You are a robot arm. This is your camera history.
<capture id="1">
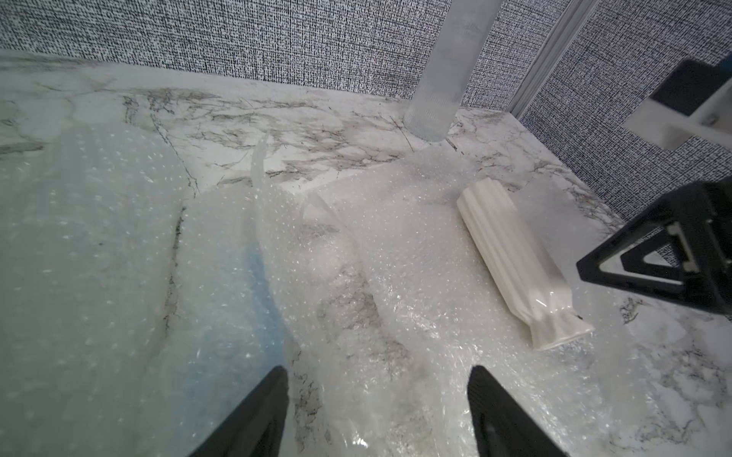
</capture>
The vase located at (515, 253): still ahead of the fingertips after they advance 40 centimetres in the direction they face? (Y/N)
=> N
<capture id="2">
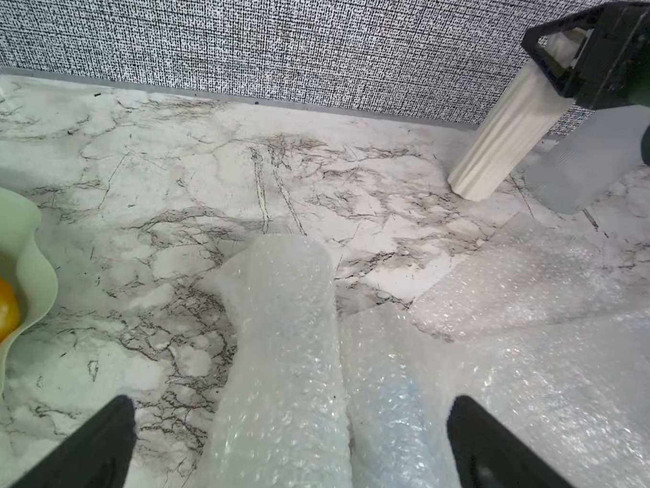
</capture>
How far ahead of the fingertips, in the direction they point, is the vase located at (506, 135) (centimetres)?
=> 29.0
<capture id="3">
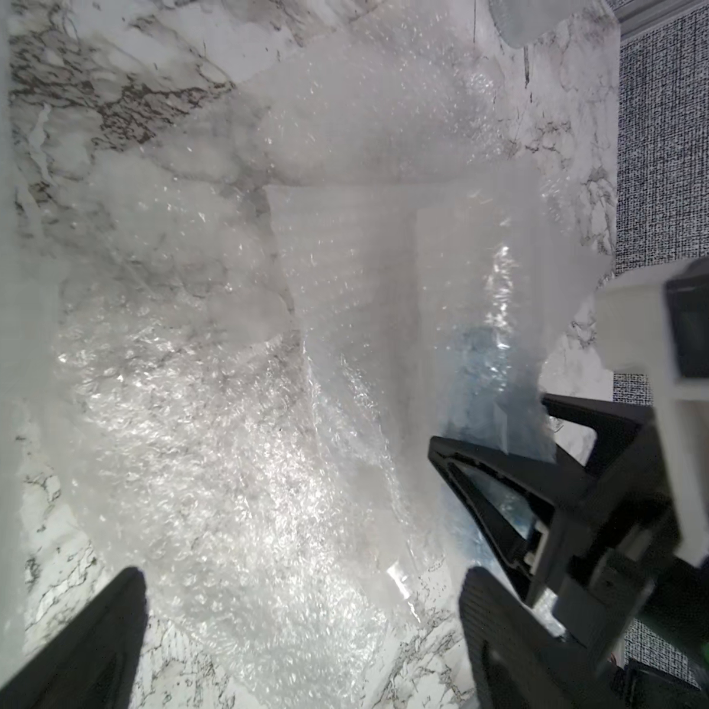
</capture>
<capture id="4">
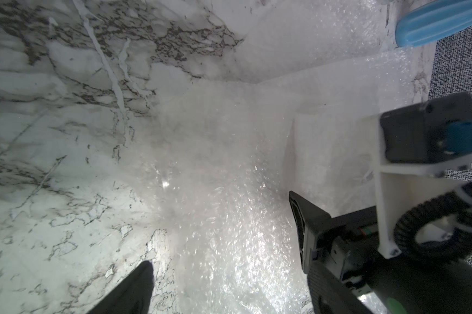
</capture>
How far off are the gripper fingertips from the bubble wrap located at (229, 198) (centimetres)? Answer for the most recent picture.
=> 9.9
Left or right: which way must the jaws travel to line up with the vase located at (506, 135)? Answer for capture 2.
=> right
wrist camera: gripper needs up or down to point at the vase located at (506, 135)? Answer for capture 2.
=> up
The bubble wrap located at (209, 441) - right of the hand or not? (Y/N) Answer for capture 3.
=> N
